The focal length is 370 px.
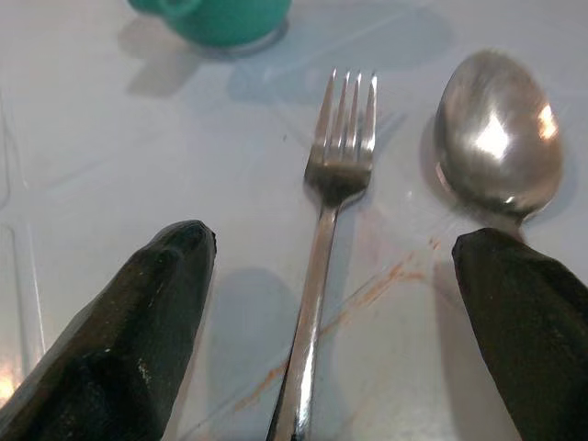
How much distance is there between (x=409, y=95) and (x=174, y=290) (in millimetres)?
132

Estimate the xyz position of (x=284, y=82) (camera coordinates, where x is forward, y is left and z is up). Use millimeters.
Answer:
(175, 4, 62)

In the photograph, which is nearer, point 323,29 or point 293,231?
point 293,231

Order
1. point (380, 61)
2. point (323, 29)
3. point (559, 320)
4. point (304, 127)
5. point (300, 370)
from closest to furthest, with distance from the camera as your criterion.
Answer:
point (559, 320) → point (300, 370) → point (304, 127) → point (380, 61) → point (323, 29)

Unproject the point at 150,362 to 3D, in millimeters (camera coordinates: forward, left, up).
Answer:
(64, 25, -25)

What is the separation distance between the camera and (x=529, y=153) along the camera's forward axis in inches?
4.50

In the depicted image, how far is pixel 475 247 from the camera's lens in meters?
0.092

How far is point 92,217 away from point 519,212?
140mm

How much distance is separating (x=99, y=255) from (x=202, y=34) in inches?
4.55

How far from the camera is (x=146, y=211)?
13.0cm

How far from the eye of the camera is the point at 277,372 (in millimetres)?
93

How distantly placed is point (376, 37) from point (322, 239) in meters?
0.133

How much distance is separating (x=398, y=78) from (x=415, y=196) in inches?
2.78

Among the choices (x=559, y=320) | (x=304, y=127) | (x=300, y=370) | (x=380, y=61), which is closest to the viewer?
(x=559, y=320)

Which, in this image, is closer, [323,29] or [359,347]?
[359,347]

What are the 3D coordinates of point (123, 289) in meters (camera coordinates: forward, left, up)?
(0.066, 0.030, -0.013)

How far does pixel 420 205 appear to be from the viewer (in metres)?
0.123

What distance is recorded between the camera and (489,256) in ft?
0.276

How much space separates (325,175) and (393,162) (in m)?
0.026

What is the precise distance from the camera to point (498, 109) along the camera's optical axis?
122 millimetres

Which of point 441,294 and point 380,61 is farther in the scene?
point 380,61

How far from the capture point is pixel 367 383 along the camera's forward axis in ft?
0.296

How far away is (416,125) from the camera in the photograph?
14.7cm
